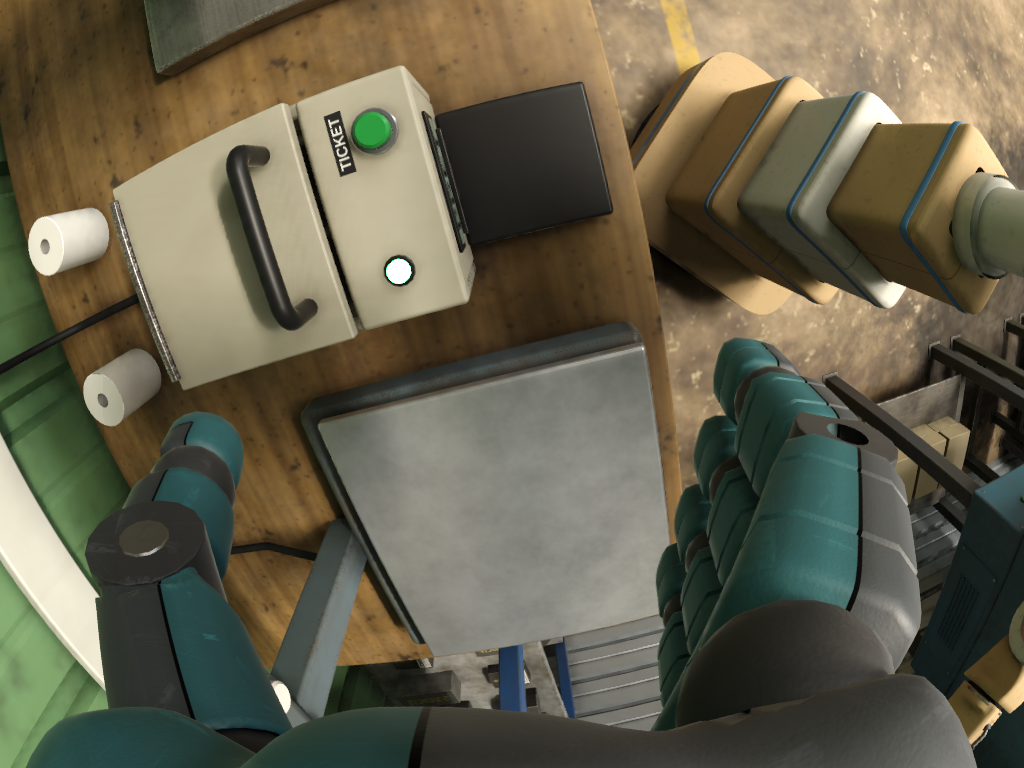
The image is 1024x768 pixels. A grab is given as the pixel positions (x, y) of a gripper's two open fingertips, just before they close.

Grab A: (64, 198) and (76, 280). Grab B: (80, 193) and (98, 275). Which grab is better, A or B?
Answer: A

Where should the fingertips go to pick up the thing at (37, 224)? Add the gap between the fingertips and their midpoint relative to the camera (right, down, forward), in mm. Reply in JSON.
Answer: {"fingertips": [[60, 204], [71, 277]], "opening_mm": 79, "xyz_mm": [-459, -147, 381]}

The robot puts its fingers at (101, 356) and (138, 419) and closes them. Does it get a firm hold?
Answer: Yes

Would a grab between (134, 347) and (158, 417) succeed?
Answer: No

